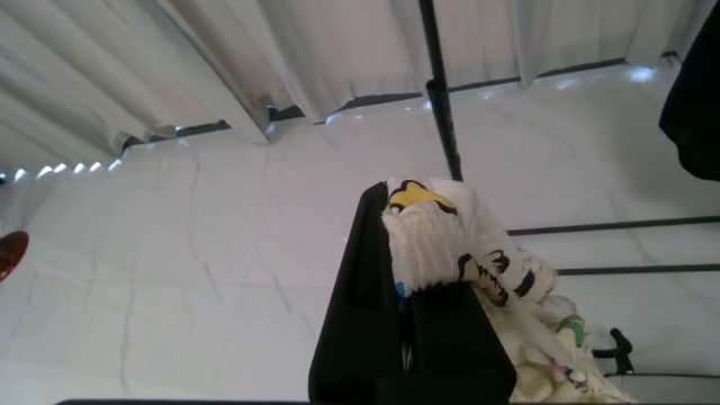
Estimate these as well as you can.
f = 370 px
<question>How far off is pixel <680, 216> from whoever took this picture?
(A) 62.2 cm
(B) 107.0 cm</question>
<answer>(B) 107.0 cm</answer>
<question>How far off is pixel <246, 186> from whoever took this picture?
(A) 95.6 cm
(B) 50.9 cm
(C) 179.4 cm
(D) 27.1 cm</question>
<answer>(C) 179.4 cm</answer>
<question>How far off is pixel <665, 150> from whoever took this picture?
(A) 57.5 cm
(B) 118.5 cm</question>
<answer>(B) 118.5 cm</answer>
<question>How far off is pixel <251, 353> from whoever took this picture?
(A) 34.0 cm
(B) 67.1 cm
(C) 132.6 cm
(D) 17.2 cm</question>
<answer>(C) 132.6 cm</answer>
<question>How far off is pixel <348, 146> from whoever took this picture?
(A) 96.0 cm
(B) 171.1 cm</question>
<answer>(B) 171.1 cm</answer>
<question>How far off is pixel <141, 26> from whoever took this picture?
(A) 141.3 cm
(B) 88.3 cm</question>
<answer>(A) 141.3 cm</answer>
